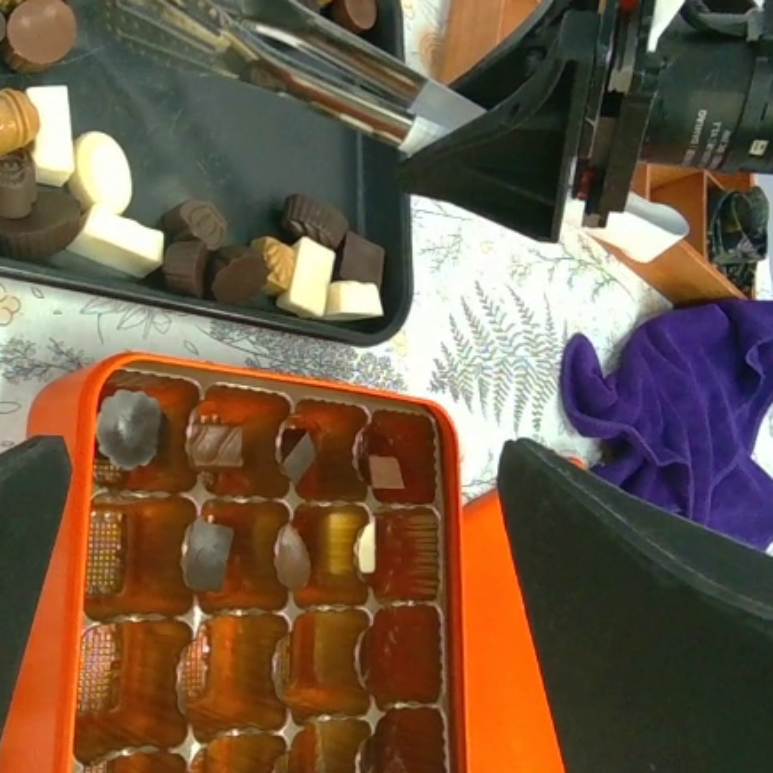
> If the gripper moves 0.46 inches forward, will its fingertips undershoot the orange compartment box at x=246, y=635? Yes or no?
yes
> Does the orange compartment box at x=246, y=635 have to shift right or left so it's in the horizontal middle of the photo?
right
